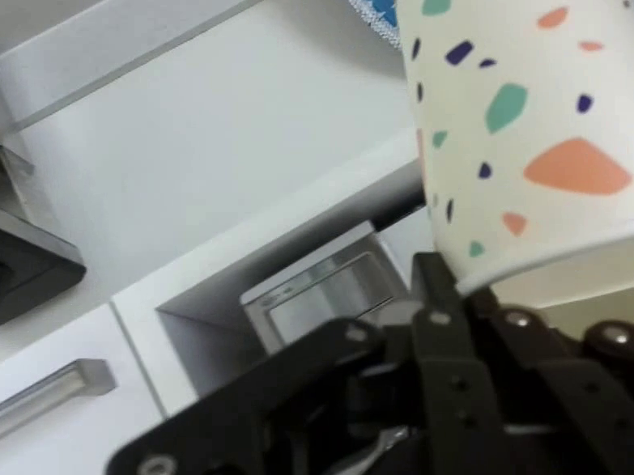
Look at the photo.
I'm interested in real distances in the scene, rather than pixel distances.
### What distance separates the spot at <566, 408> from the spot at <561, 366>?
11 mm

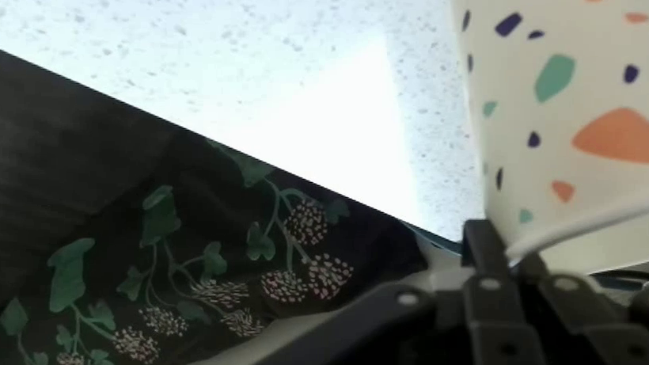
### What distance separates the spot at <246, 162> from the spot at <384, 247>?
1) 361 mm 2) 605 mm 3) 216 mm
3) 216 mm

